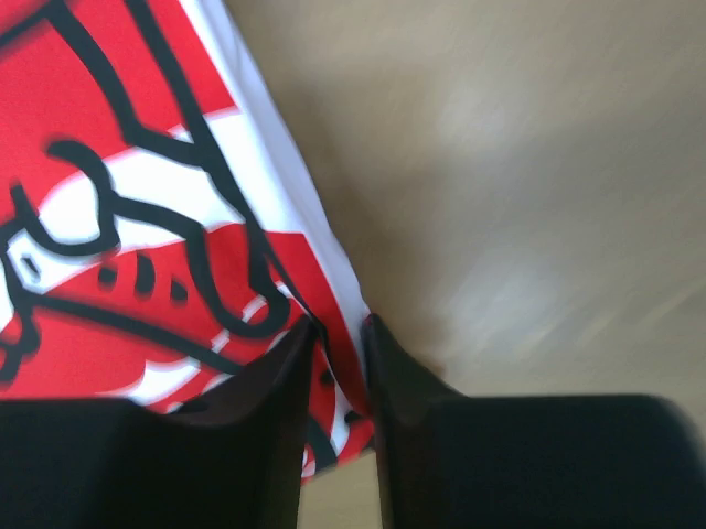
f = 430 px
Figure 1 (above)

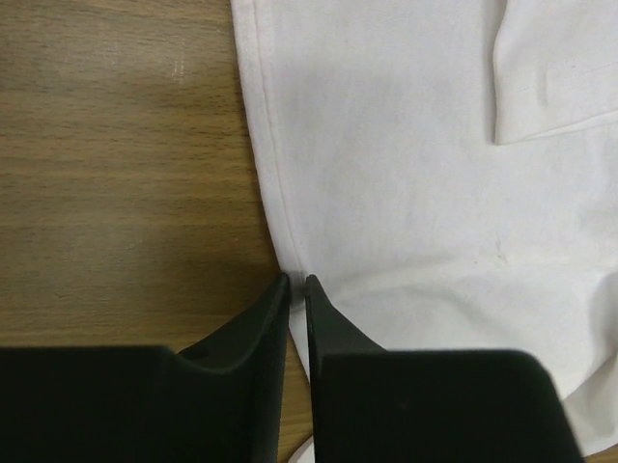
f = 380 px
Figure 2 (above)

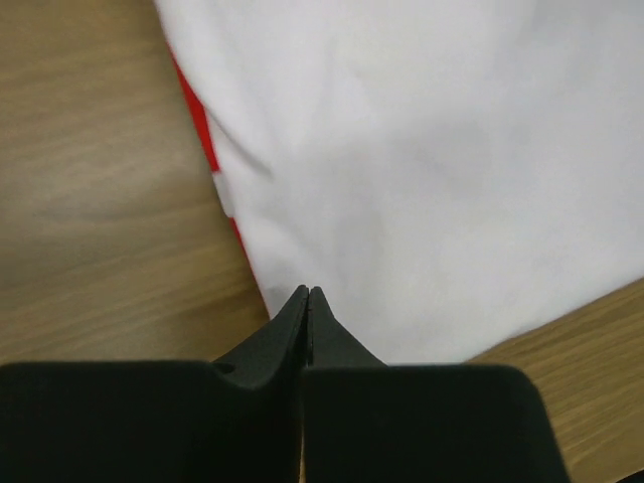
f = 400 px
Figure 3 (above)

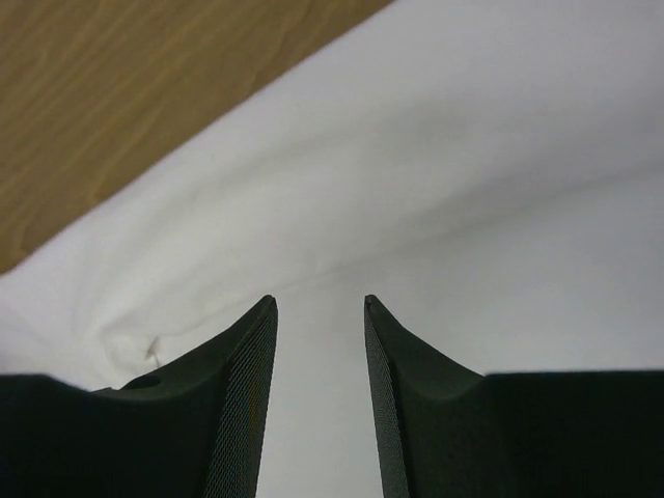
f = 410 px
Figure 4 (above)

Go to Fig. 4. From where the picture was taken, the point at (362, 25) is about 0.19 meters away.
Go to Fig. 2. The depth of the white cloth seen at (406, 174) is 0.15 meters.
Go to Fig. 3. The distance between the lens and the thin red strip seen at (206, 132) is 0.15 meters.
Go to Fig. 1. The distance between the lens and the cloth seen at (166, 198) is 0.15 meters.
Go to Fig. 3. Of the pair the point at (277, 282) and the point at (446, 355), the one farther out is the point at (446, 355).
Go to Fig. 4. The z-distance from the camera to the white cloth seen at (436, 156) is 0.20 meters.
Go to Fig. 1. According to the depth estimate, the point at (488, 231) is 0.16 meters from the camera.
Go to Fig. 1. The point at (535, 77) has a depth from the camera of 0.14 meters.
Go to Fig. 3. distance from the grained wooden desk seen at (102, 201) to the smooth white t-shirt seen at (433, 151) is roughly 0.14 meters
